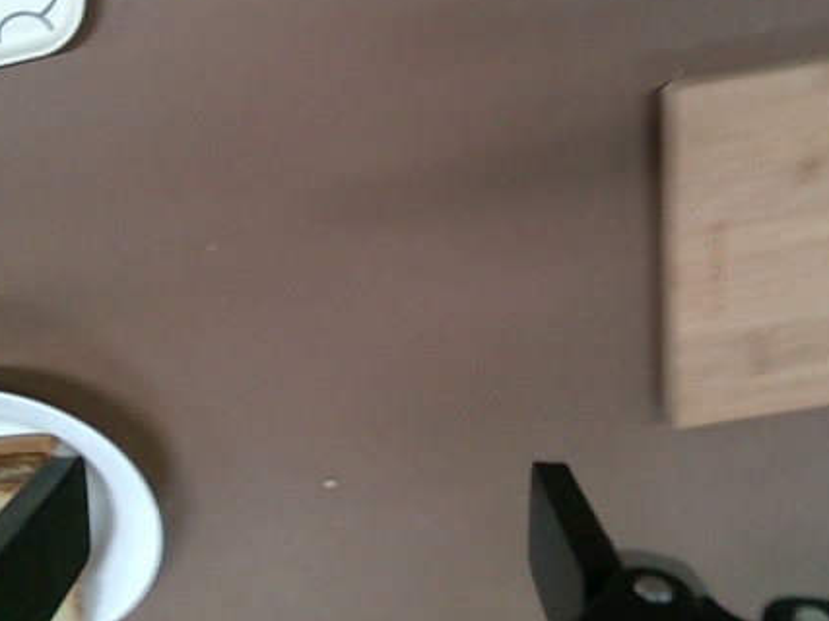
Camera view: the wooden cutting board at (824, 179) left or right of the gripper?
right
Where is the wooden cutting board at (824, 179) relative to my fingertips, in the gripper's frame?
right by 28.8 cm, up by 4.3 cm and forward by 28.7 cm
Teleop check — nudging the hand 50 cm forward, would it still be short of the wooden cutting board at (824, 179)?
no
